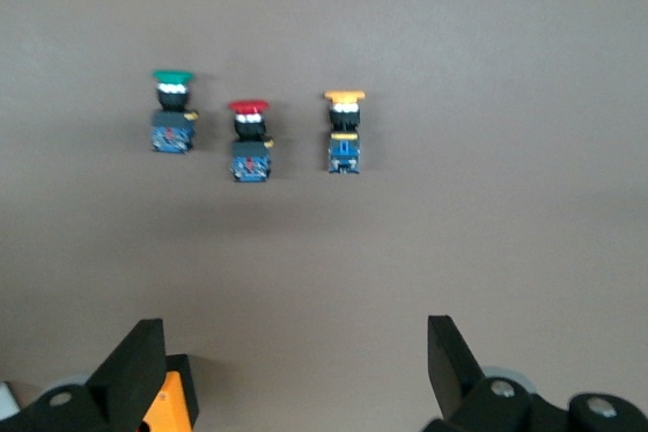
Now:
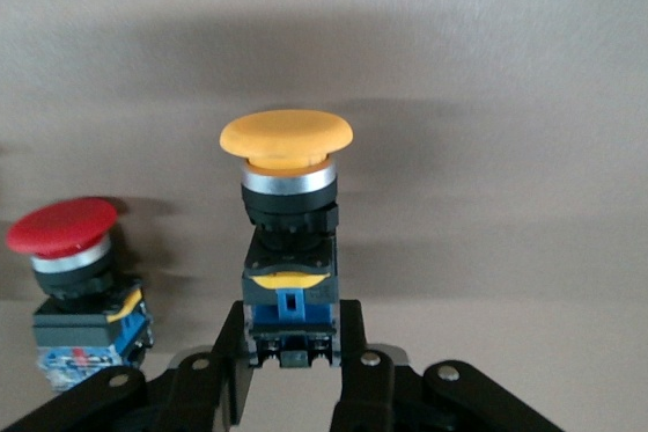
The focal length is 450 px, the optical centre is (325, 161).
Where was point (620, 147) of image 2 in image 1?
[470, 83]
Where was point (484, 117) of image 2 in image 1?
[418, 69]
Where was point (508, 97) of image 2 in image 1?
[427, 62]
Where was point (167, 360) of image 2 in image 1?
[274, 183]
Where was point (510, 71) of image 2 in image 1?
[427, 51]
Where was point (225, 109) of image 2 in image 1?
[315, 62]
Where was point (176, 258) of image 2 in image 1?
[286, 129]
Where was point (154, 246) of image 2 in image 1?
[277, 123]
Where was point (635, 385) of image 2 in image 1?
[485, 192]
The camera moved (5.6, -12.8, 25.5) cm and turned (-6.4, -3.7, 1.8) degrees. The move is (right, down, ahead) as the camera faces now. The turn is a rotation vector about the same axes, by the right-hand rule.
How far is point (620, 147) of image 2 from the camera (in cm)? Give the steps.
Match in image 1: (470, 83)
Lens distortion: small
Without the rotation = (470, 83) rotated by (6.4, 3.7, -1.8) degrees = (504, 22)
Shift in y = 22 − 147 = -125 px
Pixels from centre = 22 − 161 = -139 px
Depth = (focal length × move down − pixels from centre × move ahead) ÷ shift = (450 × (-12.8) − (-139) × 25.5) ÷ (-125) = (-5760 − (-3544.5)) ÷ (-125) = -2215.5 ÷ (-125) = 17.7 cm
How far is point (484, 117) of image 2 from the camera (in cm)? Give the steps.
Match in image 1: (418, 69)
Lens distortion: small
Without the rotation = (418, 69) rotated by (6.4, 3.7, -1.8) degrees = (448, 10)
Shift in y = 10 − 117 = -107 px
Pixels from centre = 10 − 161 = -151 px
Depth = (focal length × move down − pixels from centre × move ahead) ÷ shift = (450 × (-12.8) − (-151) × 25.5) ÷ (-107) = (-5760 − (-3850.5)) ÷ (-107) = -1909.5 ÷ (-107) = 17.8 cm
